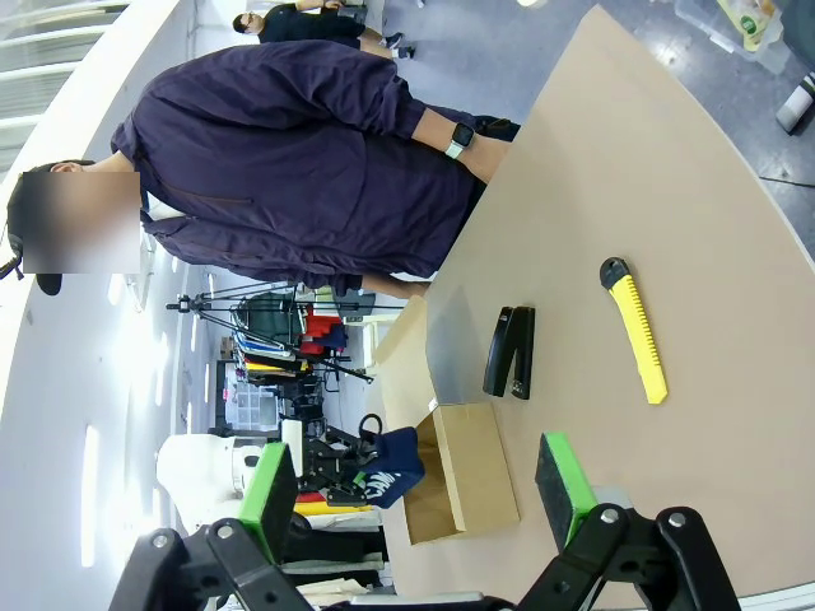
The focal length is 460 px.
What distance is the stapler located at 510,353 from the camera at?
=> 22.0 inches
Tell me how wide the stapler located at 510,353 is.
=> 2.2 inches
